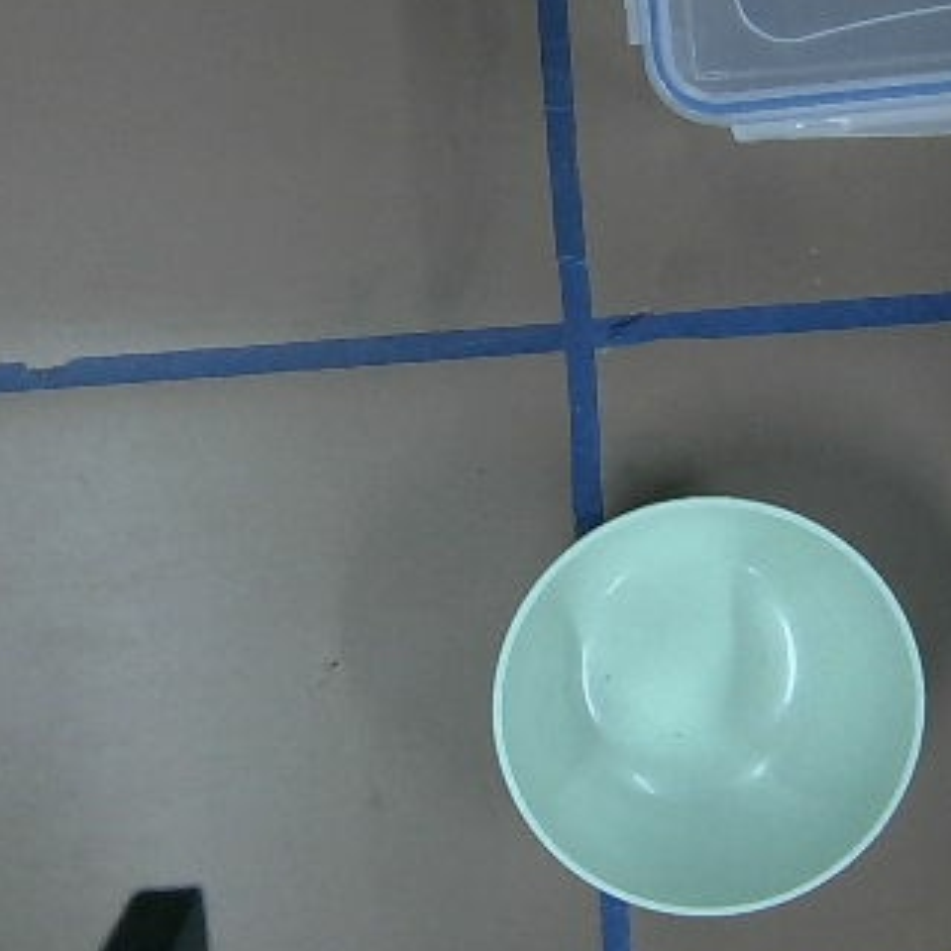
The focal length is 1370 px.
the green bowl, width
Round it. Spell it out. thirteen centimetres
